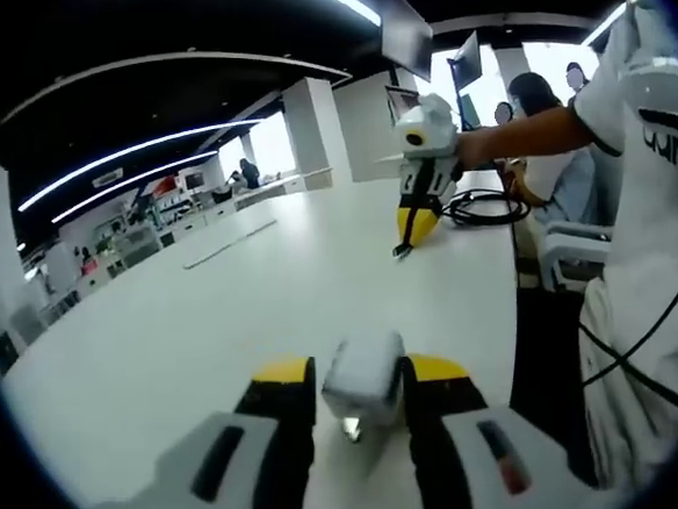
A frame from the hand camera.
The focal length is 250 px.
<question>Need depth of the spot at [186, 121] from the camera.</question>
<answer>362.3 cm</answer>
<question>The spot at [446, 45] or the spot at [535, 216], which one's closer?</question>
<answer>The spot at [535, 216]</answer>
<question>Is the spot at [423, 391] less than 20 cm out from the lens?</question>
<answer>Yes</answer>
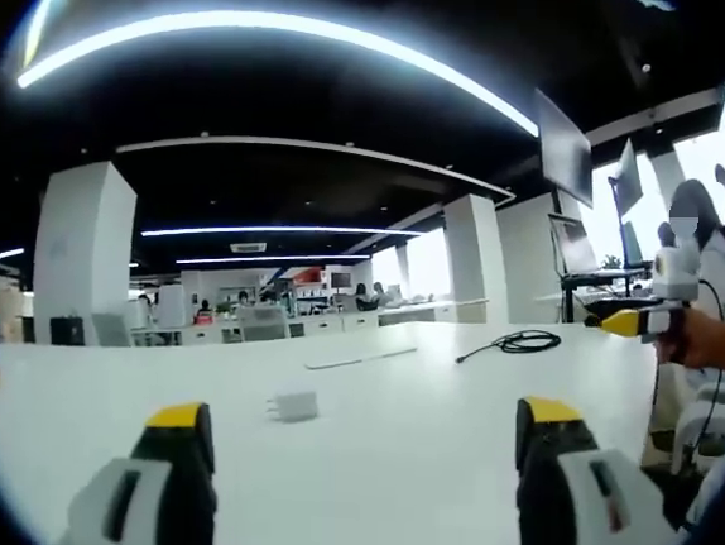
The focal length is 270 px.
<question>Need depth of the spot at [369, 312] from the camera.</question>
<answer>313.6 cm</answer>
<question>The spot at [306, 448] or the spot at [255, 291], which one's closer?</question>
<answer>The spot at [306, 448]</answer>
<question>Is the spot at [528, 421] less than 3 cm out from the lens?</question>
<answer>No</answer>
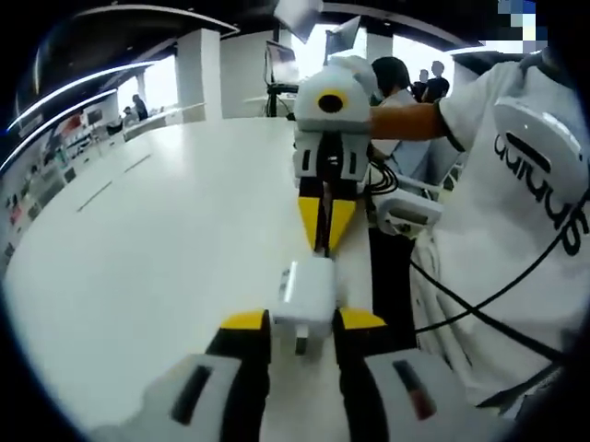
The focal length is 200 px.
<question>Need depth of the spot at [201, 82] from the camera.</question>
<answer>294.5 cm</answer>
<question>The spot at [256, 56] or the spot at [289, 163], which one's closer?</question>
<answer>The spot at [289, 163]</answer>
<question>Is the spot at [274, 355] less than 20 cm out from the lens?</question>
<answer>Yes</answer>
